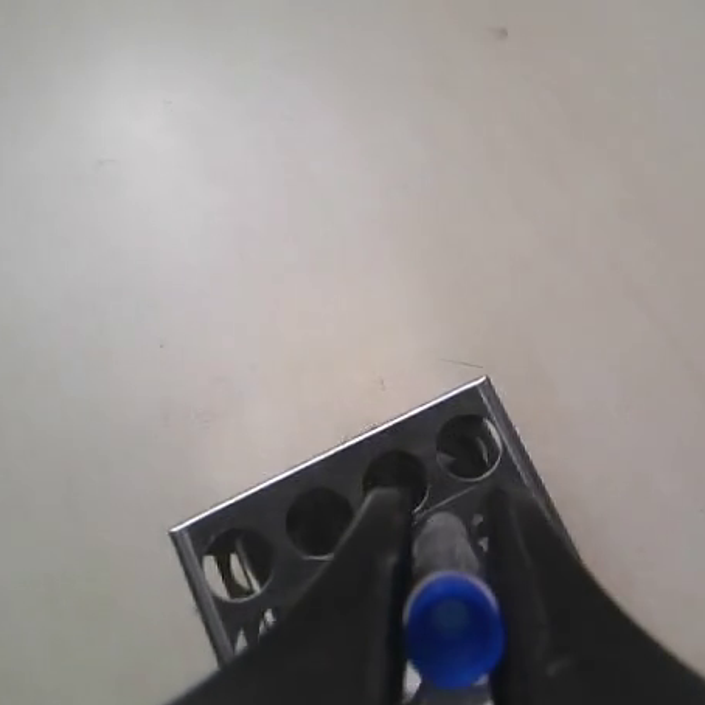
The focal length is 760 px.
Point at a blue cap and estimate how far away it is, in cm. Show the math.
Location: (452, 621)
Endpoints: (406, 637), (500, 621)
Size in pixels = sqrt((500 - 406)**2 + (637 - 621)**2) = 95 px
Real size ~ 1.1 cm
Depth = focal length * real size / size in pixels = 760 * 1.1 / 95 = 8.8 cm
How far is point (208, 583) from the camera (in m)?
0.229
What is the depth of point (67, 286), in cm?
34.1
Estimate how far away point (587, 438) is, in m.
0.336
